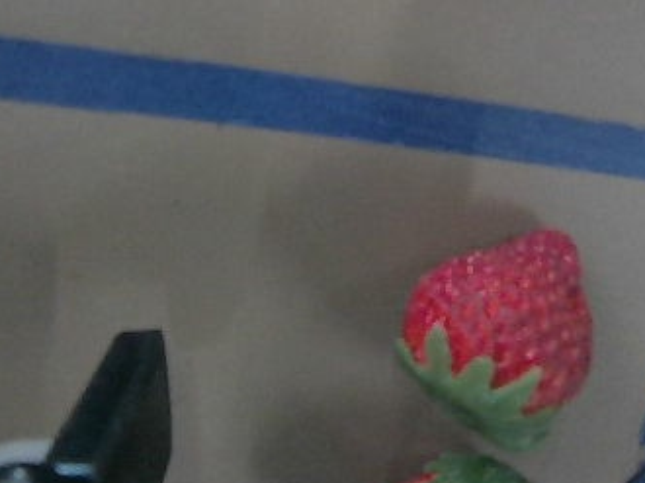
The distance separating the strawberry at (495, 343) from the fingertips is 0.02 m.
